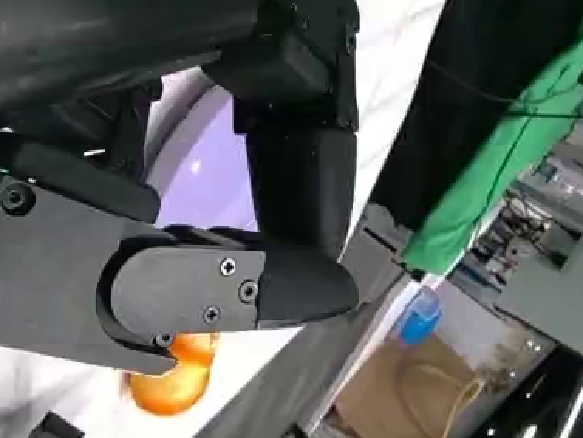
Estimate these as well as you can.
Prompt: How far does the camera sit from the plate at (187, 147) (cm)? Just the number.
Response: 29.0

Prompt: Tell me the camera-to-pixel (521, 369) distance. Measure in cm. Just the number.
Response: 524.2

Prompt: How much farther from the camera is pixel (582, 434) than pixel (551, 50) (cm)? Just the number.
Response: 352.0

